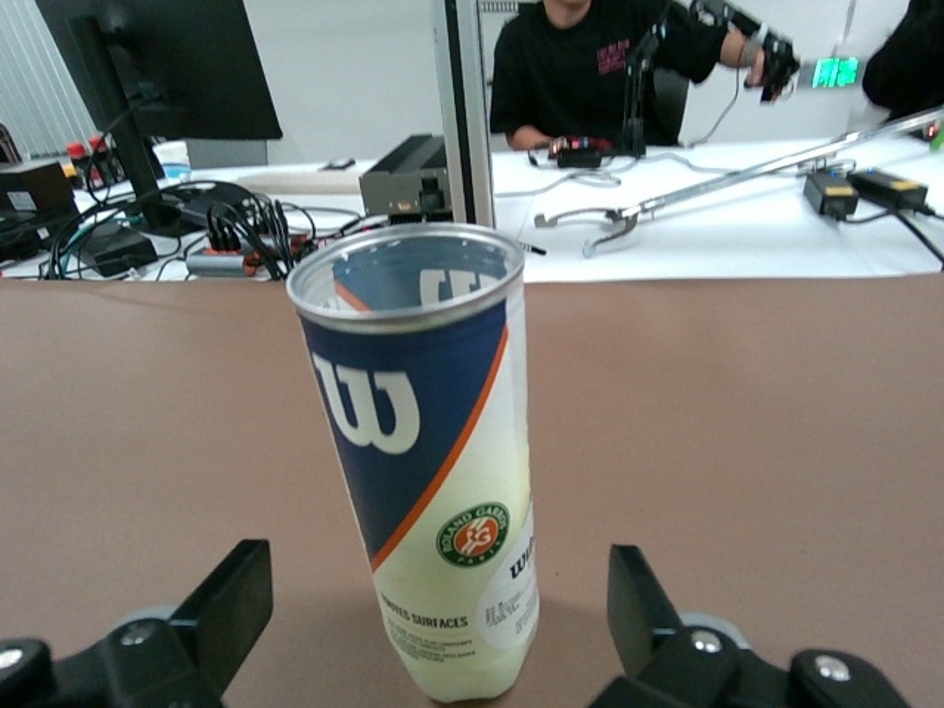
From the lens, the tennis ball can at (x=437, y=522) is about 19.4cm away.
Taken left-right from the claw, the tennis ball can at (x=437, y=522) is located 0.3cm left.
